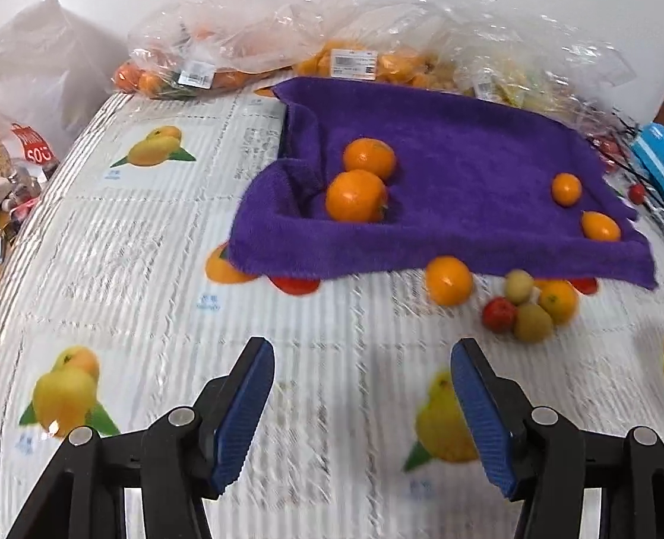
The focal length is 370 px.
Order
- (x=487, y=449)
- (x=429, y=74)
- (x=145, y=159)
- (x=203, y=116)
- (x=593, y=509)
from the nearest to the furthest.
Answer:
(x=487, y=449) < (x=593, y=509) < (x=145, y=159) < (x=203, y=116) < (x=429, y=74)

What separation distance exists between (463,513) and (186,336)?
0.192 metres

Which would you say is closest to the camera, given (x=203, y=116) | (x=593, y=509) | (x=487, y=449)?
(x=487, y=449)

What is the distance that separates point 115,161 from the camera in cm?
29.8

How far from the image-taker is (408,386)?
0.679ft

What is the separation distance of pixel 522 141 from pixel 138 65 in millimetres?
450

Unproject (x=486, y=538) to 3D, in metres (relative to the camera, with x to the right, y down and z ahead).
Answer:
(0.081, 0.153, 0.151)

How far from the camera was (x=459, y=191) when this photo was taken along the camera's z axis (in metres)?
0.305

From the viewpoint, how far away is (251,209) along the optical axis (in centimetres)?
23.1

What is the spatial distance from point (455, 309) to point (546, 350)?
0.249ft

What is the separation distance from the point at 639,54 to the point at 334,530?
786mm

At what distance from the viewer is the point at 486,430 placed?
77mm

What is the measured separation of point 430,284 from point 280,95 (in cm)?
21.8

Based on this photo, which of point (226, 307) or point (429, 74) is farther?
point (429, 74)

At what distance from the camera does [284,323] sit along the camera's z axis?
22.5 cm

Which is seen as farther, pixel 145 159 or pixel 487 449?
pixel 145 159

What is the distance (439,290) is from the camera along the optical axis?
22.6 centimetres

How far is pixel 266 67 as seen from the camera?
0.978ft

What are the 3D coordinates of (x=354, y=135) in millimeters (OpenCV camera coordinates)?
(21, -129, 337)

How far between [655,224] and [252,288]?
47.5cm

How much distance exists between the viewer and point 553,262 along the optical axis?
0.810ft

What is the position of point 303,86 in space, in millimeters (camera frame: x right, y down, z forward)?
(-31, -180, 331)

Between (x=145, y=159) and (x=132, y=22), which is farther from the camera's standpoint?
(x=132, y=22)
